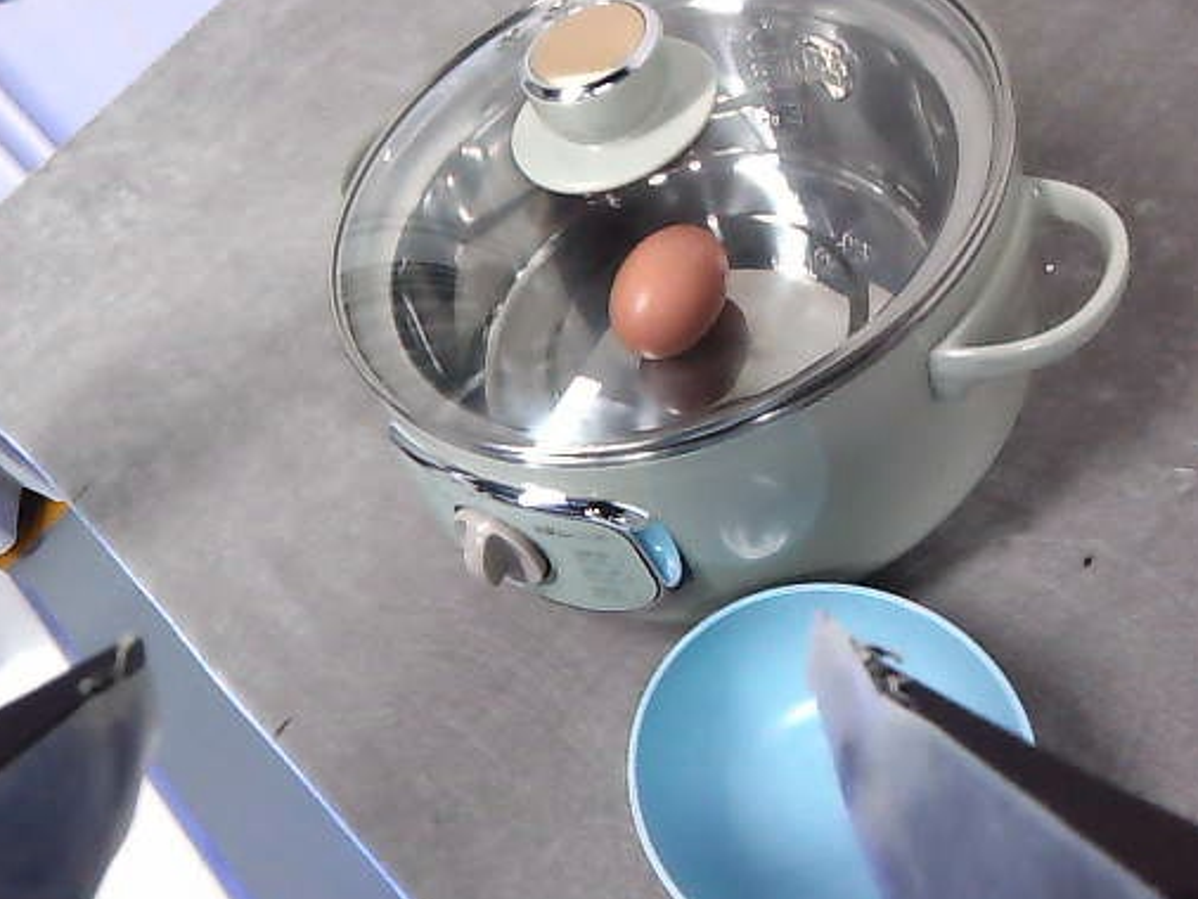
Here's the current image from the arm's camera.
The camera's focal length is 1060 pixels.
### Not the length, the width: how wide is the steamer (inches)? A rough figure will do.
9 inches

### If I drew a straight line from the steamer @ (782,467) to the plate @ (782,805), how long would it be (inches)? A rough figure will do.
5 inches

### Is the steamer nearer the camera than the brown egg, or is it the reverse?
the steamer

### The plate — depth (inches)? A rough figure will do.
14 inches

